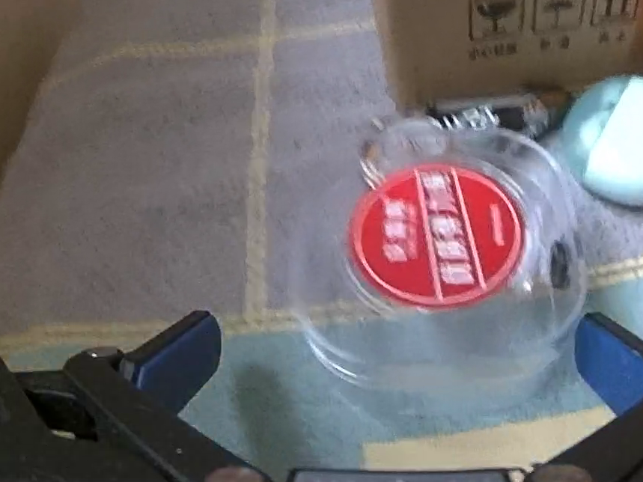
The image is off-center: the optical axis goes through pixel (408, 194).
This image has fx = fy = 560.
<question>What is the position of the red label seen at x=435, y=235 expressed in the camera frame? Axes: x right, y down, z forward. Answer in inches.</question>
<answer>0.4, 0.5, 5.5</answer>
